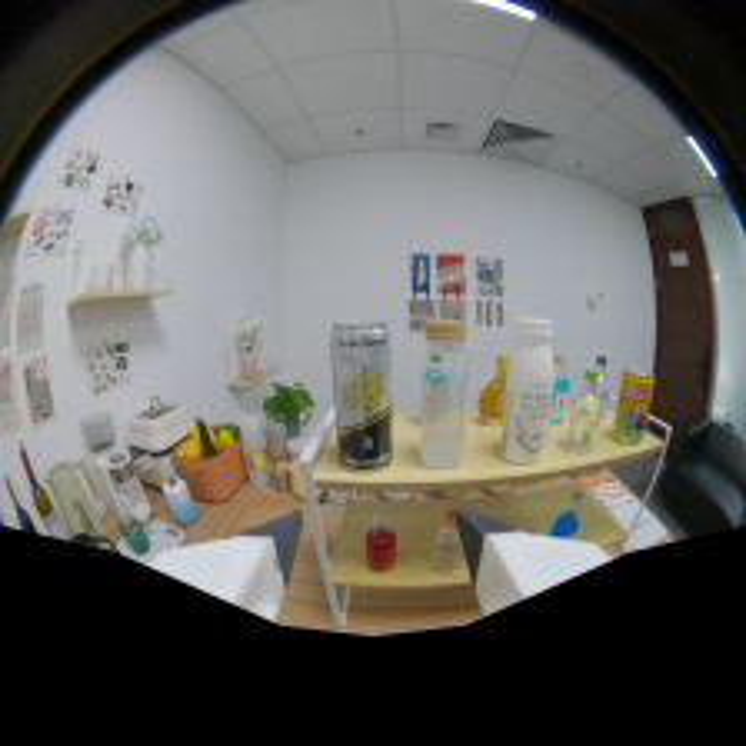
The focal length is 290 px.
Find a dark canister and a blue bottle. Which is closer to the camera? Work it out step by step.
Dark canister: at (361, 397), depth: about 25.8 cm
Blue bottle: at (567, 521), depth: about 28.8 cm
Comparison: 25.8 < 28.8
Closer: dark canister
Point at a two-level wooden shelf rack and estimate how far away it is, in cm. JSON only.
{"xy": [501, 481], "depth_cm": 25.1}
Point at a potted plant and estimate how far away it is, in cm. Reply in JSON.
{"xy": [288, 404], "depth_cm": 146.6}
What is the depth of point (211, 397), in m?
1.215
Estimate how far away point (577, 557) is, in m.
0.061
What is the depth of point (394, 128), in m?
1.422
